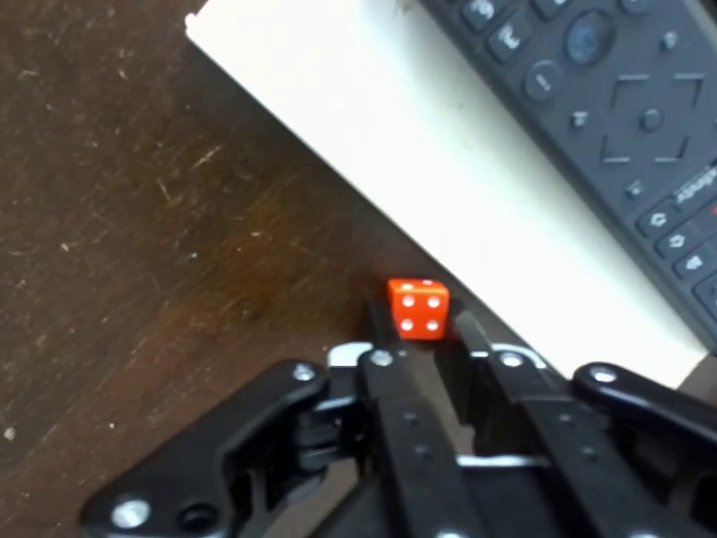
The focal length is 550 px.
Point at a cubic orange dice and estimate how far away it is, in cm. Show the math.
Location: (420, 309)
Endpoints: (390, 309), (449, 309)
Span in pixels = 449 − 390 = 59 px
Physical span ≈ 1.7 cm
Distance from the camera = focal length × physical span / span in pixels = 550 × 1.7 / 59 = 15.8 cm
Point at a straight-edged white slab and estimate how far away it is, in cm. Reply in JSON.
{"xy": [473, 186], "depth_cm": 16.4}
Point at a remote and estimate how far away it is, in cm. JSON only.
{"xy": [659, 165], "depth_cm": 14.2}
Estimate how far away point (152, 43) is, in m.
0.15
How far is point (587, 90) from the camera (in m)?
0.14
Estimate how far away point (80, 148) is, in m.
0.15
